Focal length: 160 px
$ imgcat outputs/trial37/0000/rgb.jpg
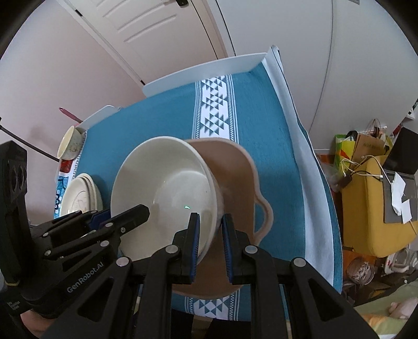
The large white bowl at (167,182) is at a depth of 0.158 m.
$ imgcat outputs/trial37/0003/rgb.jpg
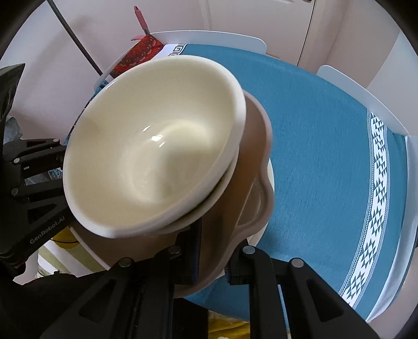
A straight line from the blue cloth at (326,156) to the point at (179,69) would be 0.197 m long.
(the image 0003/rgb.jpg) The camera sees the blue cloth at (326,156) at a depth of 0.168 m.
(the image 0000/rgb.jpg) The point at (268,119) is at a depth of 0.200 m.
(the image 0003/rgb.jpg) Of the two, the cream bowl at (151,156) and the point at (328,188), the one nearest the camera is the cream bowl at (151,156).
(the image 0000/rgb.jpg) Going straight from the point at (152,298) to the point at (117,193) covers 0.126 m.
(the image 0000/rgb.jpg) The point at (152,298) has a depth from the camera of 0.043 m.
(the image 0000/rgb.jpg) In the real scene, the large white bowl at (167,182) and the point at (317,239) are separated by 0.164 m, point to point.
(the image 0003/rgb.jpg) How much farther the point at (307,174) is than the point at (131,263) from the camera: 0.101 m.
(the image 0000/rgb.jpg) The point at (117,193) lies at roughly 0.143 m from the camera.
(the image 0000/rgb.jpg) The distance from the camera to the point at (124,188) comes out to 0.145 m.
